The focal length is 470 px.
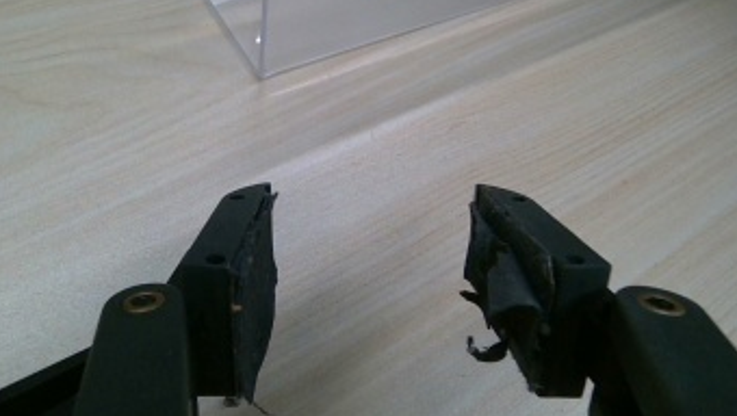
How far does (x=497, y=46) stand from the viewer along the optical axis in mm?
205

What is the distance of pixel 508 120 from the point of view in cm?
18.5

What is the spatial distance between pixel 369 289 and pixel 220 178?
0.06 meters

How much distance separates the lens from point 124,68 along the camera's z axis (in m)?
0.16

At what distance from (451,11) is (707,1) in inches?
6.27

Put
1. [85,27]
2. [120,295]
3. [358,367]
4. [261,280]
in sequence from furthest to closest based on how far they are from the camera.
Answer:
[85,27] > [358,367] > [261,280] > [120,295]

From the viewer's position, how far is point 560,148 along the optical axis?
0.18 meters

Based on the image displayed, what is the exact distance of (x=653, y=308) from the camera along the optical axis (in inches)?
2.76

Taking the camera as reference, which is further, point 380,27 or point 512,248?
point 380,27

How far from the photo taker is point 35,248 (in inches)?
4.80

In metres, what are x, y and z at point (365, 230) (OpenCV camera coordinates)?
(-0.001, 0.007, 0.148)

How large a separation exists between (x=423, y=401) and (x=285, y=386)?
0.04m

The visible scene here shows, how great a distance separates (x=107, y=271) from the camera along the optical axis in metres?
0.12

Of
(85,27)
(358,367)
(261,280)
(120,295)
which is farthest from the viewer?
(85,27)

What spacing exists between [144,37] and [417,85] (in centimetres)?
10.3

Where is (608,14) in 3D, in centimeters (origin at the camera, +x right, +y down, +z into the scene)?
(11.6, -9.4, 23.4)

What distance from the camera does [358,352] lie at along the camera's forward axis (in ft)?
0.43

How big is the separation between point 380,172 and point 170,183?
6.8cm

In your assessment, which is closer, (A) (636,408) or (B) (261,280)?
(A) (636,408)

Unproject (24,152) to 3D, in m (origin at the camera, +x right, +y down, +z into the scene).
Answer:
(-0.104, -0.017, 0.134)

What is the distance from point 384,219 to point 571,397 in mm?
81

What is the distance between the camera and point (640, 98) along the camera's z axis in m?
0.21

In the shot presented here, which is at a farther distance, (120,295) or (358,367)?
(358,367)
